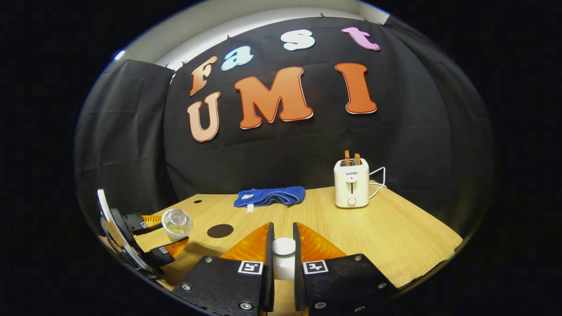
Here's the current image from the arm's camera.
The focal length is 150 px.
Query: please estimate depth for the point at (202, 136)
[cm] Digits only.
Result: 76.4
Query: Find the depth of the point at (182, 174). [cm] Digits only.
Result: 84.8
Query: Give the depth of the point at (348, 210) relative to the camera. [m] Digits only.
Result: 0.402
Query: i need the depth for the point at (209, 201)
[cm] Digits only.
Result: 71.3
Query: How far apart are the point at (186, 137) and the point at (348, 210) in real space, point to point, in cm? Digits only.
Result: 101.2
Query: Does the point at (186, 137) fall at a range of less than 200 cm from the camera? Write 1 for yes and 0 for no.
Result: 1
